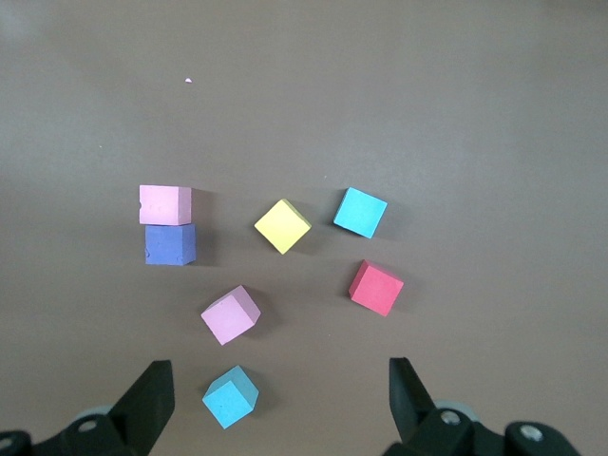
### Is the closest approach of the TCP's axis to the yellow block at pixel [283, 225] within 1 centimeter? Answer yes or no.
No.

### In this picture, how far from the camera is the pink block at pixel [233, 313]?
56.4 centimeters.

### Sideways distance, fingertips to the pink block at pixel [233, 313]?
Left: 9.7 centimeters.

